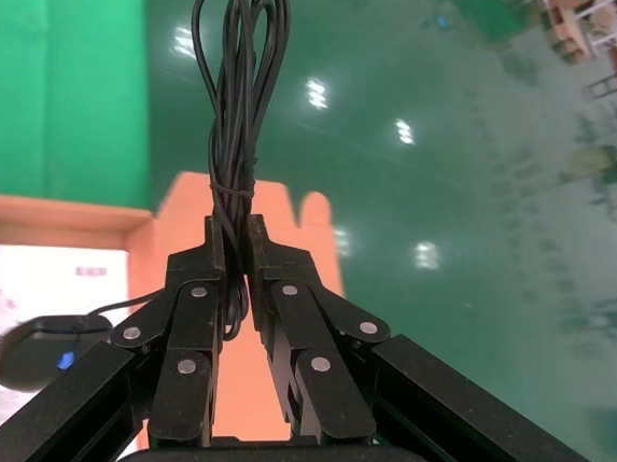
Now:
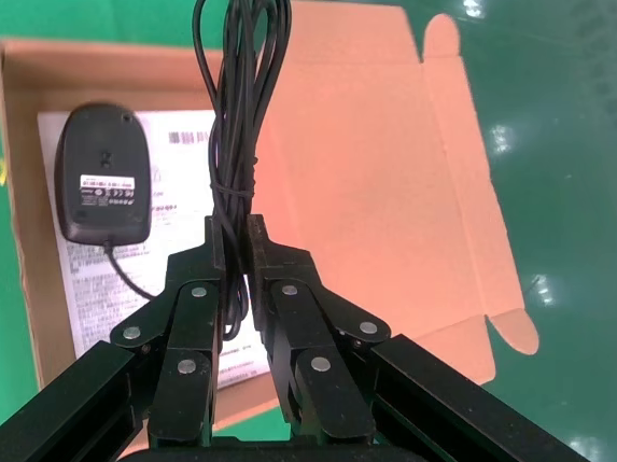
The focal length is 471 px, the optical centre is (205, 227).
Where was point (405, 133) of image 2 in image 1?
hidden
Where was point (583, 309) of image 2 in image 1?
hidden
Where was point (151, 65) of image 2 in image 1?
[62, 216]
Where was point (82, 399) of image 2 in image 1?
on the gripper
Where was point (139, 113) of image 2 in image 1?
[49, 250]
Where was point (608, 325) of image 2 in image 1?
hidden
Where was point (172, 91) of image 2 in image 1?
[81, 233]
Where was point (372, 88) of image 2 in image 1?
hidden
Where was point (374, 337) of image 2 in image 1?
on the gripper
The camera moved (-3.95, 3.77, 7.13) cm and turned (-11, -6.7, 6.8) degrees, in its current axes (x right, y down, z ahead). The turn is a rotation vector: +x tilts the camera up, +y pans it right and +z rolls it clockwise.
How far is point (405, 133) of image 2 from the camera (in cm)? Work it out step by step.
Same point in image 1: hidden, so can't triangulate
Estimated depth ≈ 41.5 cm
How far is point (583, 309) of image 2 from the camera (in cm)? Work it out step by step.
Same point in image 1: hidden, so can't triangulate
Estimated depth ≈ 55.6 cm
